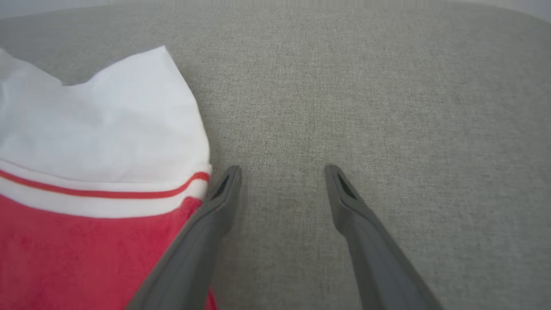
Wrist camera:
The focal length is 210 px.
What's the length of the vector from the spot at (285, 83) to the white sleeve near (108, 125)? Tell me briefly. Approximately 107 mm.
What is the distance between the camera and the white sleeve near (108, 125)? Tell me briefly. I'd estimate 116 mm.
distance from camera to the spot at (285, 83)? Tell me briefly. The spot at (285, 83) sits about 139 mm away.
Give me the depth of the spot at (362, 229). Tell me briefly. Maybe 72 mm.
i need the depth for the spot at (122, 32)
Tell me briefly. Somewhere near 169 mm.
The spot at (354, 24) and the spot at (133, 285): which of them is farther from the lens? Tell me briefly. That's the spot at (354, 24).
